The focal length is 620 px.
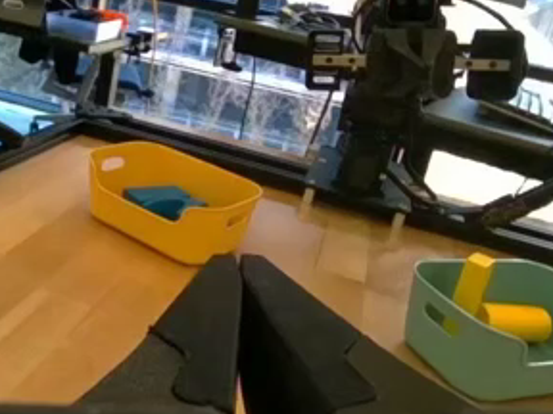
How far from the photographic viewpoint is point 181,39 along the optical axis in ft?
11.471

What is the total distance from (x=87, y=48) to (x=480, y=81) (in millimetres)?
1589

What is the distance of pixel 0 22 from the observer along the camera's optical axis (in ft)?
6.299

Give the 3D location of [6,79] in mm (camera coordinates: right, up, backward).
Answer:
(-1618, 767, -3506)

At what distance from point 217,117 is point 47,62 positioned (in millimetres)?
1059

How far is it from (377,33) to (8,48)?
3.340m

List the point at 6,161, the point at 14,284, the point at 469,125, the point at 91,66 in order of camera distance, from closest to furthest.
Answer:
the point at 14,284 → the point at 6,161 → the point at 469,125 → the point at 91,66

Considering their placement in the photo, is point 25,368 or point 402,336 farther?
point 402,336

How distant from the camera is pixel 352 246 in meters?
0.662

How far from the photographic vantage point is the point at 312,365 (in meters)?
0.069

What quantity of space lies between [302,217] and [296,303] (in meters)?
0.618

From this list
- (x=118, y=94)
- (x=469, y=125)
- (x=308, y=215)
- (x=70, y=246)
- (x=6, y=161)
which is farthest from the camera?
(x=118, y=94)

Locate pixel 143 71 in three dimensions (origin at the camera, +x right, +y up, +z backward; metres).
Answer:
(-0.639, 0.647, -2.885)

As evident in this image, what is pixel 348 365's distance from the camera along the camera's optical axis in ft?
0.229

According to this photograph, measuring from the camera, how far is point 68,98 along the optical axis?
2.977 metres

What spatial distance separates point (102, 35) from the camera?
2000 mm

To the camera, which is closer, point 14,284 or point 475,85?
point 14,284

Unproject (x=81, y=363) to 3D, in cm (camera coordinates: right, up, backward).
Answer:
(-12.2, -9.8, -37.8)

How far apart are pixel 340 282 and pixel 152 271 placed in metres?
0.173

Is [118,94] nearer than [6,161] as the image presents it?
No

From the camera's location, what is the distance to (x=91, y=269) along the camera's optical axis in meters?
0.485

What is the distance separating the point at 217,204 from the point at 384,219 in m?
0.241

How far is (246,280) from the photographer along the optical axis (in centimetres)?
9.4
